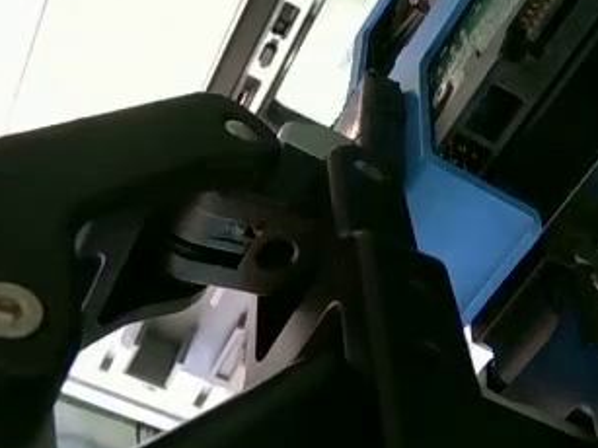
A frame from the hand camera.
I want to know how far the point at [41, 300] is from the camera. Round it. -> Roughly 0.07 meters
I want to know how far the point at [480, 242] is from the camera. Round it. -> Roughly 0.13 meters
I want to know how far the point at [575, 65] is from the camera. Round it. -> Roughly 0.12 meters
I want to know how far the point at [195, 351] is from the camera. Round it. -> Roughly 0.60 meters
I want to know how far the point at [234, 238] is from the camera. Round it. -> Roughly 0.11 meters
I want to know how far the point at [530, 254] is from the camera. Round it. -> Roughly 0.13 meters
